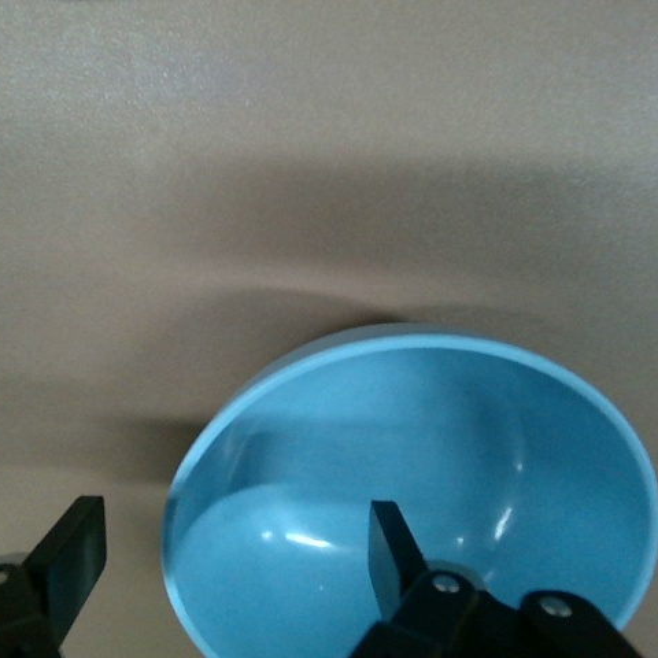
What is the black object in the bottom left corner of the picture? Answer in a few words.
A finger of the gripper
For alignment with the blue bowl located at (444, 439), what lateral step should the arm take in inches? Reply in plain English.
Measured left/right from the fingertips, the blue bowl located at (444, 439) sits 2.8 inches right.
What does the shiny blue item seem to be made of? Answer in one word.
Plastic
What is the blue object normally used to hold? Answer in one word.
Food
